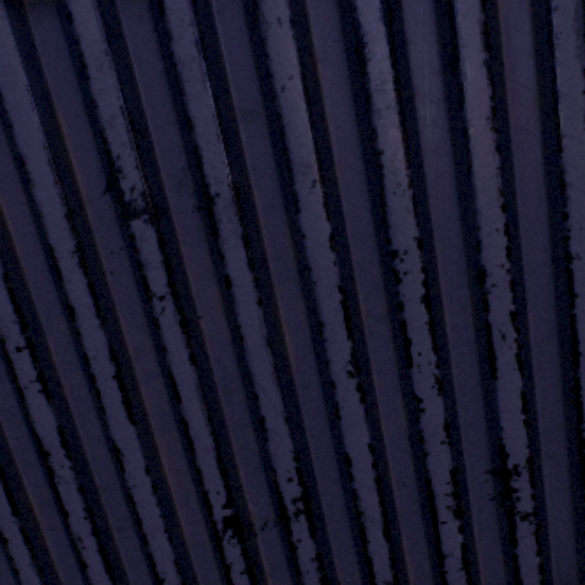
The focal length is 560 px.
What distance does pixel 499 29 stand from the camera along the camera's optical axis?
1.72 m

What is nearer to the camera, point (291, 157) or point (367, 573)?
point (291, 157)

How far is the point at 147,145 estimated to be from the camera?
6.57 feet

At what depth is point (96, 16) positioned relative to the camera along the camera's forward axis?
1959 mm

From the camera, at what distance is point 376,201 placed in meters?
1.86

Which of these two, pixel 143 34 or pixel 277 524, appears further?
pixel 277 524

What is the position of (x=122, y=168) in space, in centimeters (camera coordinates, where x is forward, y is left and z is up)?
(201, 51, 37)

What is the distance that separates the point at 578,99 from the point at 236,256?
1.17m

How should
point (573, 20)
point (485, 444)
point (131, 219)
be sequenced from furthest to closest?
point (131, 219) → point (485, 444) → point (573, 20)

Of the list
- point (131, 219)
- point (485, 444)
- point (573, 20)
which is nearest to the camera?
point (573, 20)

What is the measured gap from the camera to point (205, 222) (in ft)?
6.56

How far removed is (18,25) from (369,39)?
106 centimetres

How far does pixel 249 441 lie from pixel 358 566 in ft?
2.16

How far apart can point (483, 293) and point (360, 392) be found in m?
0.54

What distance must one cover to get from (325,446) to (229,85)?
1232 millimetres

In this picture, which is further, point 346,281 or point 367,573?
point 367,573

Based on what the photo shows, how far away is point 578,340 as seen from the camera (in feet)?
5.74

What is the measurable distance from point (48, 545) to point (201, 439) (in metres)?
0.83

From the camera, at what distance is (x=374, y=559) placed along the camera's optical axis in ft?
6.63

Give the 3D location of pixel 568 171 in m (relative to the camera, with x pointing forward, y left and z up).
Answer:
(1.70, -0.86, 0.37)

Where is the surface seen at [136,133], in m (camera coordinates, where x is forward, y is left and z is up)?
(1.99, 0.46, 0.48)

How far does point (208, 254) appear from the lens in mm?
2024

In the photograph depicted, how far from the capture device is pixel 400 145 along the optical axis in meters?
1.80
